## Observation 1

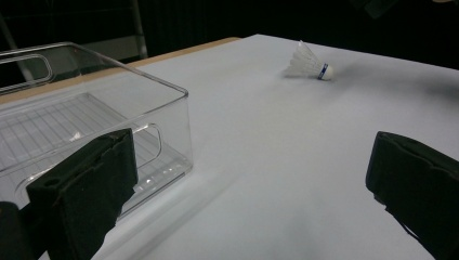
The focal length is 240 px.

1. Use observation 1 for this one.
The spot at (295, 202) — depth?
Somewhere near 0.193 metres.
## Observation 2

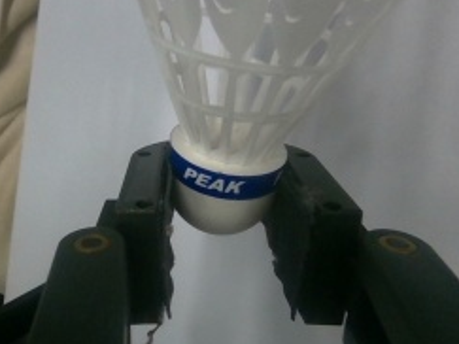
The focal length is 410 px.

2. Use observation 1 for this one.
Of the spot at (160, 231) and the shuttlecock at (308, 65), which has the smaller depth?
The spot at (160, 231) is closer.
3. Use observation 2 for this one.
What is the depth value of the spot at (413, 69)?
0.176 metres or so.
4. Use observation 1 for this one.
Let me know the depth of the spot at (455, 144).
Depth: 0.262 metres.
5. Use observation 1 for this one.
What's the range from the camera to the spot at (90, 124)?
Roughly 0.290 metres from the viewpoint.
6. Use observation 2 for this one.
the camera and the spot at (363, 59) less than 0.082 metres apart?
No
